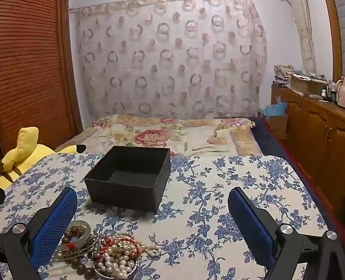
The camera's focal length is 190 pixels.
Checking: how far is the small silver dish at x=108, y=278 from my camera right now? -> 16.4 cm
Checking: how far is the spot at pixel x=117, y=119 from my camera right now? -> 152.1 cm
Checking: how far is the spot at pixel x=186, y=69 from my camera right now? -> 205.4 cm
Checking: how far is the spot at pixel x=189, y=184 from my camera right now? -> 35.9 cm
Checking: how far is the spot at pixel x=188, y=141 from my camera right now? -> 121.6 cm
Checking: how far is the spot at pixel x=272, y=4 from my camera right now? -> 159.5 cm
